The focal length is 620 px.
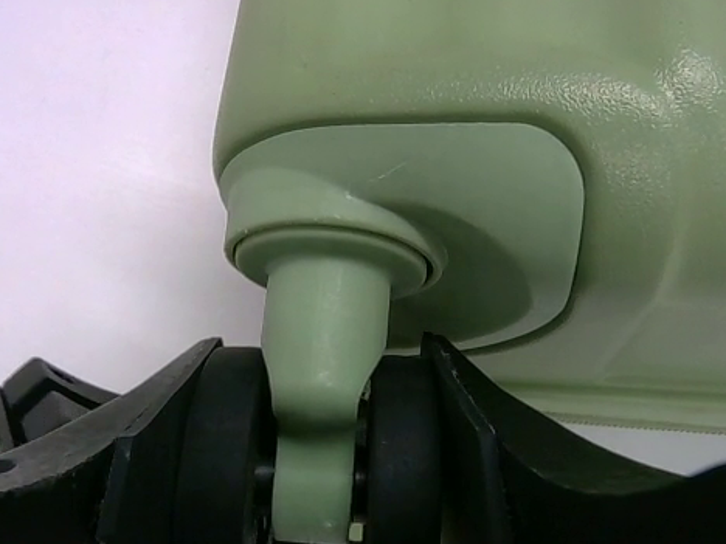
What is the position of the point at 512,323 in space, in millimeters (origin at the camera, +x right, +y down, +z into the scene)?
(35, 12, 148)

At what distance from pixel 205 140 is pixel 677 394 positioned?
339 millimetres

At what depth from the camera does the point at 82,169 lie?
0.434 m

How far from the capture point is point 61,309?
0.391 meters

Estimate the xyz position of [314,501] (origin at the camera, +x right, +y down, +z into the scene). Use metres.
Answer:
(-0.009, 0.042, 0.113)

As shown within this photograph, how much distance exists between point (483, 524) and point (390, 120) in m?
0.070

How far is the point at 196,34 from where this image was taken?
1.531ft

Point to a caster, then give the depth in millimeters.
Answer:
(227, 492), 104 millimeters

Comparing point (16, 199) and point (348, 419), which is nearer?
point (348, 419)

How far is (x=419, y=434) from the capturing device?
112 millimetres

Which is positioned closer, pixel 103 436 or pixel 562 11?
pixel 103 436

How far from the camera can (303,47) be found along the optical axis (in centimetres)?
11.8

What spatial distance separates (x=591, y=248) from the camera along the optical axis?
122 mm

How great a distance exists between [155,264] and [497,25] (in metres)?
0.323

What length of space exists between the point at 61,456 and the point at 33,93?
48.3cm

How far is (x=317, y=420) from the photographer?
0.377 feet

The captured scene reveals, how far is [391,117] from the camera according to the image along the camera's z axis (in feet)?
0.366

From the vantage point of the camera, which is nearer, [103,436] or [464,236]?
[103,436]
